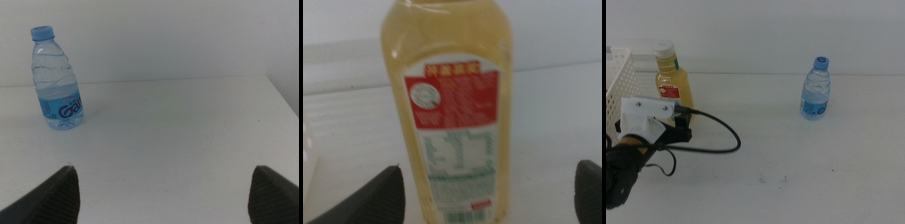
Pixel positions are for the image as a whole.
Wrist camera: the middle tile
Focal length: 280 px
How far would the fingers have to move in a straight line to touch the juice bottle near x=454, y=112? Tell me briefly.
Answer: Close to 3.6 cm.
